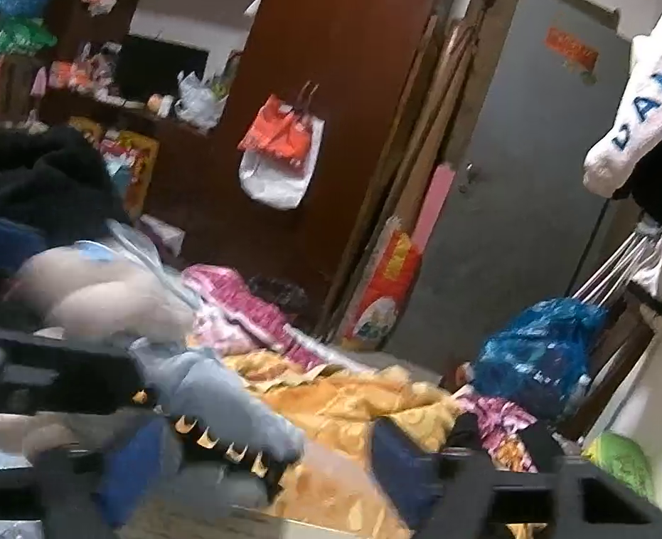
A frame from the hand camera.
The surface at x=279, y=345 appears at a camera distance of 119 cm.
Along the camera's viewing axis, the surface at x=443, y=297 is 258 cm out.
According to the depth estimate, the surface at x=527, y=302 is 251 cm from the camera.
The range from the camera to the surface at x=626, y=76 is 215 cm.
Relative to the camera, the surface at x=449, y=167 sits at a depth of 251 cm.
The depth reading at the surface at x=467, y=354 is 260 cm.
